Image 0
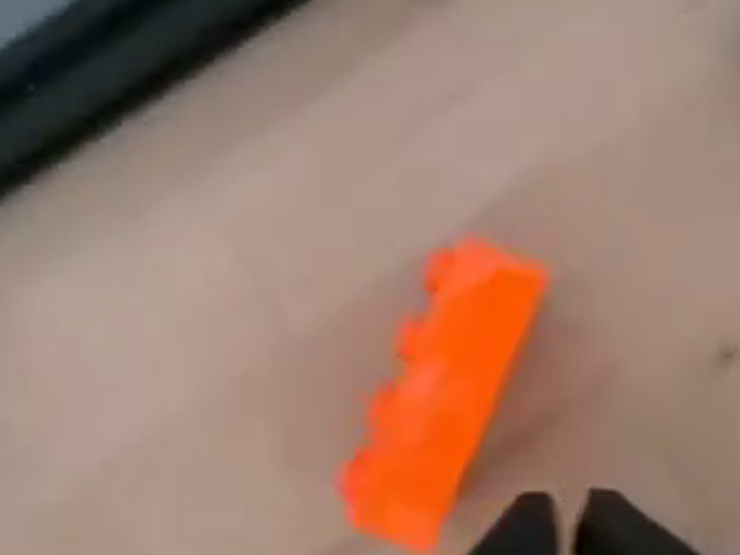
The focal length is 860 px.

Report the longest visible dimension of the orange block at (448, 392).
About 6.6 centimetres
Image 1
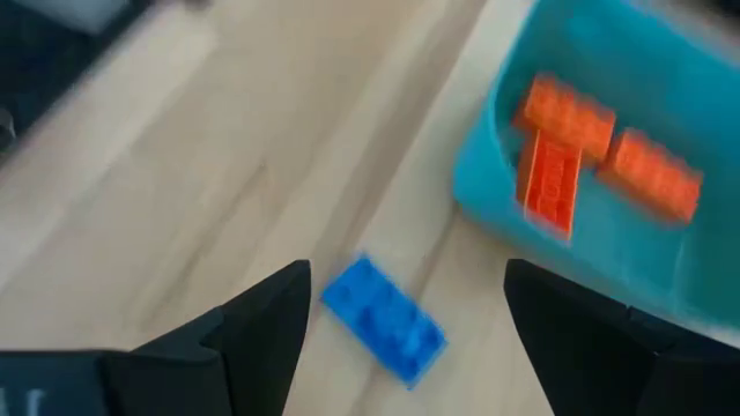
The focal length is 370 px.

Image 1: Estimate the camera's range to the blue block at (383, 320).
About 18.3 centimetres
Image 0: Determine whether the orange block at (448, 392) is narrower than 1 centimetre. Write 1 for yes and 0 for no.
0
